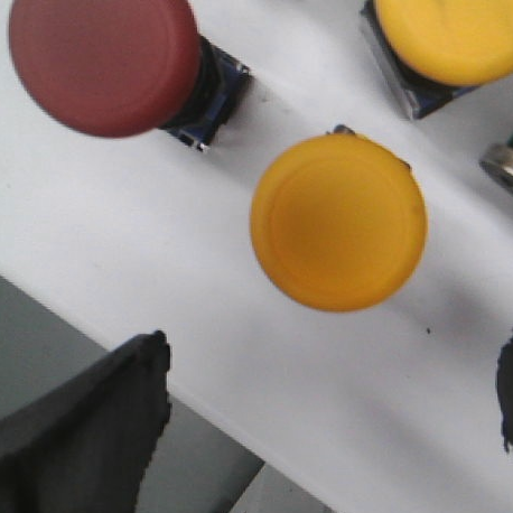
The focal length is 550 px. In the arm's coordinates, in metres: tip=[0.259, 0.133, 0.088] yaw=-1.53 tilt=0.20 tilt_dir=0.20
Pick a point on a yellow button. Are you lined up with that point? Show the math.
Yellow button: at (338, 217)
Going straight down, the gripper lands at: (339, 302)
Gap right in the image ≈ 0.000 m
Gap up in the image ≈ 0.039 m
Image right, in the arm's axes = (cos(yaw), sin(yaw)) = (cos(-1.53), sin(-1.53)) = (0.041, -0.999)
Image up, in the arm's axes = (-sin(yaw), cos(yaw)) = (0.999, 0.041)
Move = gap right × image right + gap up × image up = 0.000 × (0.041, -0.999) + 0.039 × (0.999, 0.041) = (0.039, 0.002) m
Target = tip + move = (0.259, 0.133) + (0.039, 0.002) = (0.298, 0.135) m
Distance to move = √(0.039² + 0.002²) = 0.039 m
Lined up (within 0.02 m)? 0.039 ≥ 0.02, so no
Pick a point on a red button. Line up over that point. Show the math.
Red button: at (109, 66)
Going straight down, the gripper lands at: (339, 302)
Gap right in the image ≈ -0.048 m
Gap up in the image ≈ 0.068 m
Image right, in the arm's axes = (cos(yaw), sin(yaw)) = (cos(-1.53), sin(-1.53)) = (0.041, -0.999)
Image up, in the arm's axes = (-sin(yaw), cos(yaw)) = (0.999, 0.041)
Move = gap right × image right + gap up × image up = -0.048 × (0.041, -0.999) + 0.068 × (0.999, 0.041) = (0.066, 0.051) m
Target = tip + move = (0.259, 0.133) + (0.066, 0.051) = (0.325, 0.184) m
Distance to move = √(0.066² + 0.051²) = 0.083 m
Lined up before the move (within 0.02 m)? 0.083 ≥ 0.02, so no
